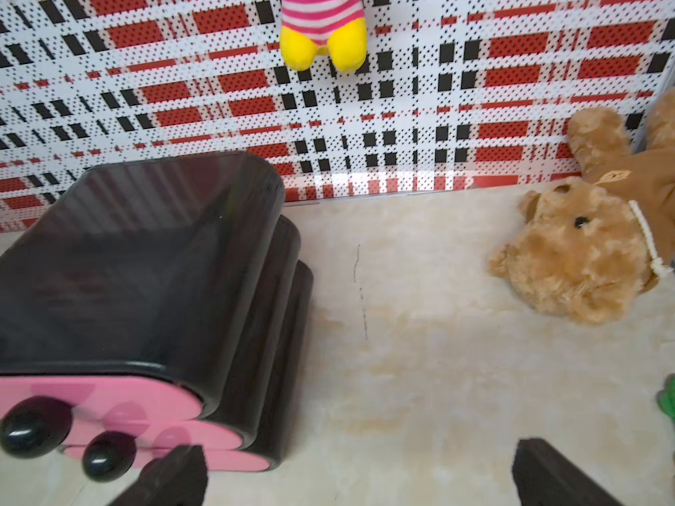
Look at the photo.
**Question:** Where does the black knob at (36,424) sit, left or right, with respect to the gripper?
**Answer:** left

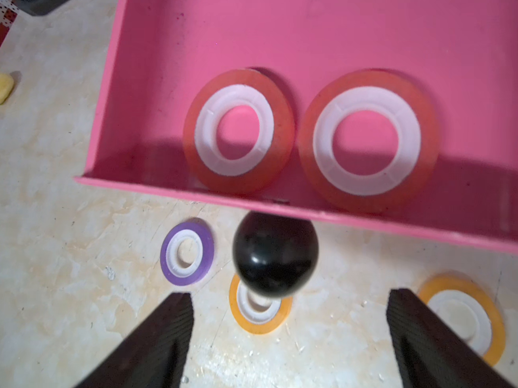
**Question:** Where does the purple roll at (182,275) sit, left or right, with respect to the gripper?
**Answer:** left

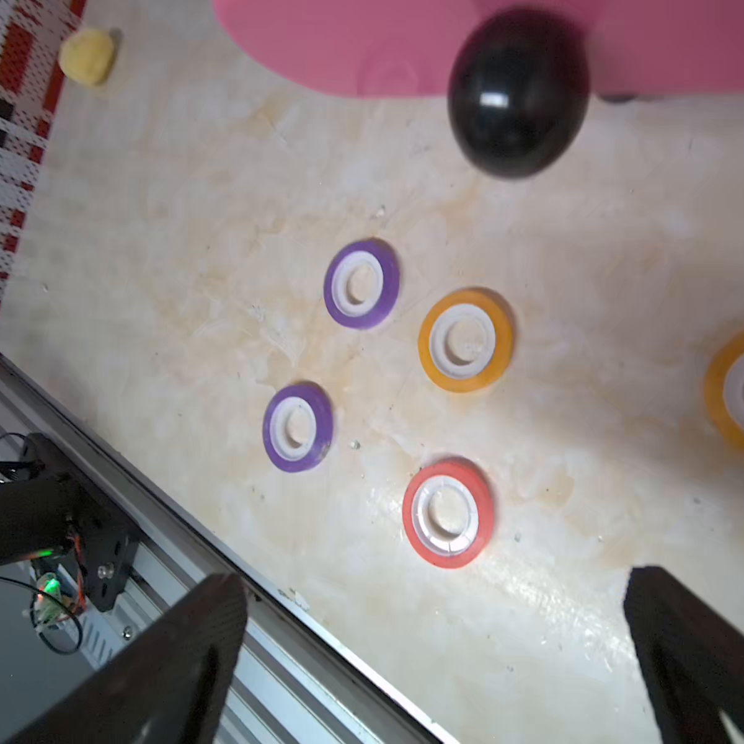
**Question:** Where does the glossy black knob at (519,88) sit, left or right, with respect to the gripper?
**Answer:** right

